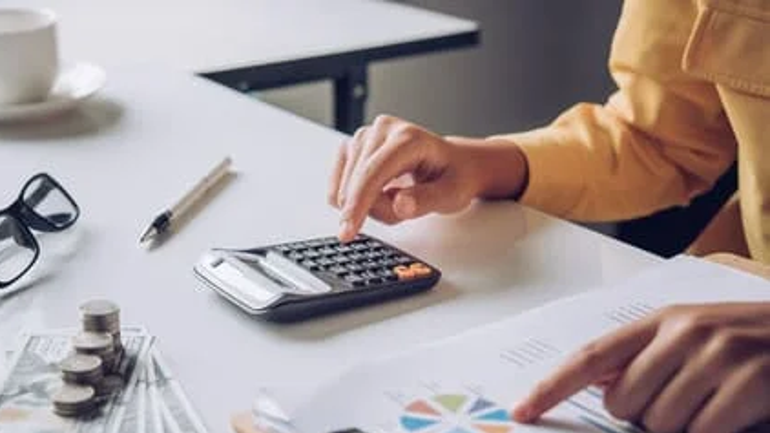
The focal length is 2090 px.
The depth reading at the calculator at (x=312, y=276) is 1.3 meters.
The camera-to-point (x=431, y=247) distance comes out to 1.4 meters.
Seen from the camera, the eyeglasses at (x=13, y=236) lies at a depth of 1.4 meters.
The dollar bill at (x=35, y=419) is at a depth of 1.1 meters.
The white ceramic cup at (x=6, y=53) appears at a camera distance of 1.6 meters.
